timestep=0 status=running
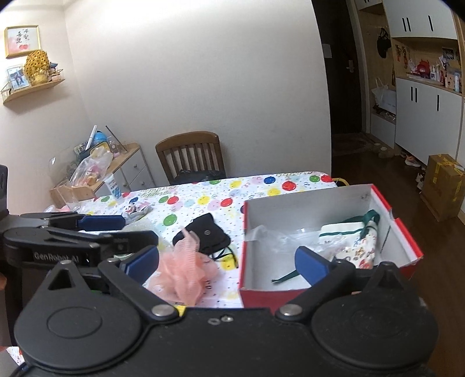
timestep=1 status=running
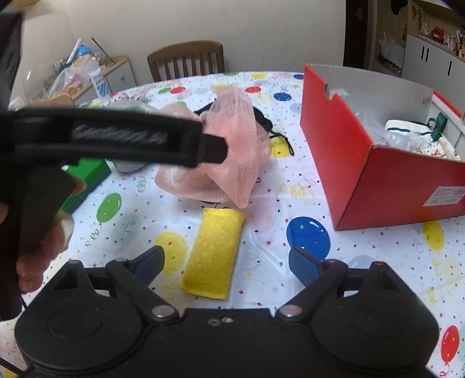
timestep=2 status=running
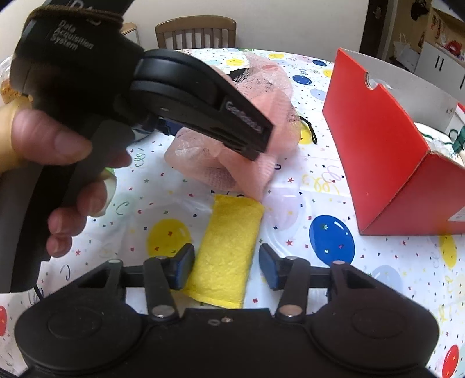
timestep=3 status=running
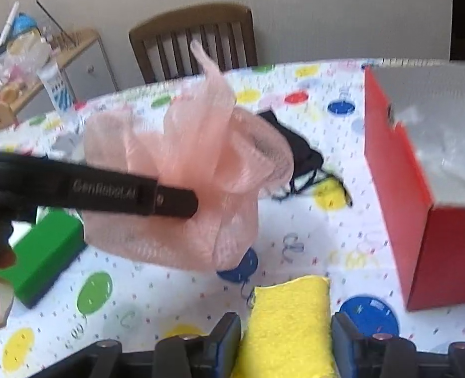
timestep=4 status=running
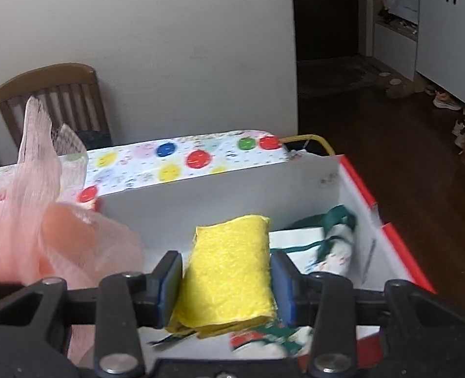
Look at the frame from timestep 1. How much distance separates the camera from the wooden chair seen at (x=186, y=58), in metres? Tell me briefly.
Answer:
Approximately 1.03 metres.
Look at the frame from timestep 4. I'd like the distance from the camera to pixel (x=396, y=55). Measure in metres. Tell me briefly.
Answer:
It's 2.48 metres away.
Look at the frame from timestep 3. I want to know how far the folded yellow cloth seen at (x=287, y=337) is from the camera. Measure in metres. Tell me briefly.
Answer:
About 0.12 metres.
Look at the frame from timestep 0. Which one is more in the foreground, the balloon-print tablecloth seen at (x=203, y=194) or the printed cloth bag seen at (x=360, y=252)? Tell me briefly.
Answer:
The printed cloth bag is closer to the camera.
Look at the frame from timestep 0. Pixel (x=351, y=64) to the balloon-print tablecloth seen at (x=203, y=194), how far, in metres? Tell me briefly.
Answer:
About 2.92 metres.
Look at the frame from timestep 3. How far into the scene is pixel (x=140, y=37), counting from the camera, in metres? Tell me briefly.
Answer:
About 1.23 metres.
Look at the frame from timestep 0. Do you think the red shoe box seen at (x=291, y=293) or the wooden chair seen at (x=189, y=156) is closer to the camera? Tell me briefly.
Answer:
Closer: the red shoe box
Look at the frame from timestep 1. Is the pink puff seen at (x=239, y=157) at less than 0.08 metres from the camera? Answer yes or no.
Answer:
no
